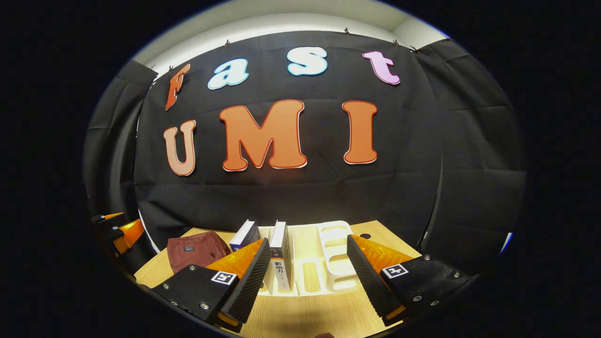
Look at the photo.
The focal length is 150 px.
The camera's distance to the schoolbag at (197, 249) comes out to 39.8 cm.
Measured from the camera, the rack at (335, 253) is 34.4 cm away.
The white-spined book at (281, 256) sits 28.6 cm from the camera.
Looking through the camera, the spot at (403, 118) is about 57.7 cm away.
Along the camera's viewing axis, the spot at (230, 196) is 63.4 cm out.
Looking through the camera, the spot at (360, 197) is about 66.7 cm away.
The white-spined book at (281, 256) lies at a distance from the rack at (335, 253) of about 15.5 cm.
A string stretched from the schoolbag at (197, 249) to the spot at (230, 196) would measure 32.4 cm.
